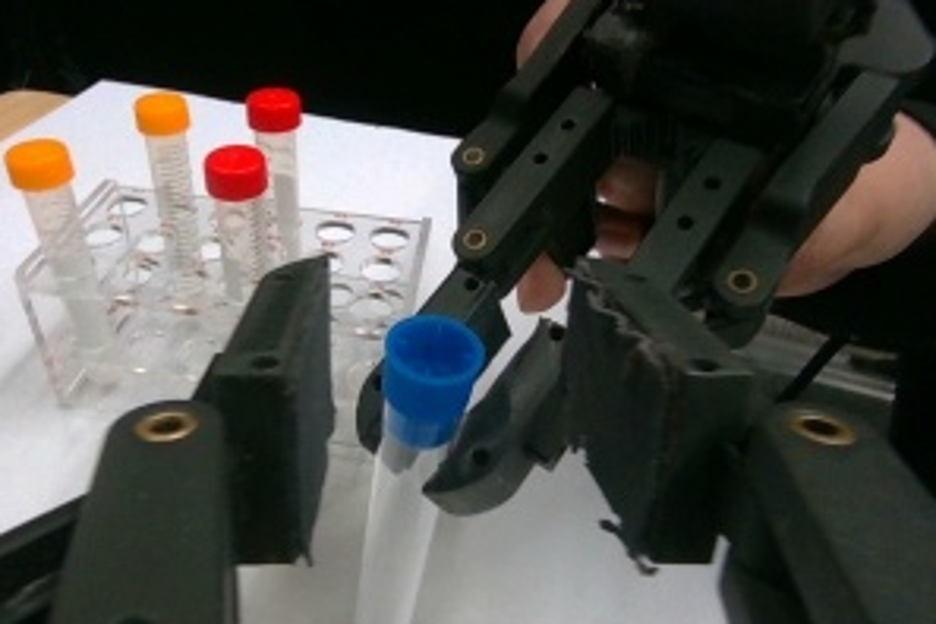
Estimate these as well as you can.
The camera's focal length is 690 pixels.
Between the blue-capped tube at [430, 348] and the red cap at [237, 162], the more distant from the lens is the red cap.
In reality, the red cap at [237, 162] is 2 cm wide.
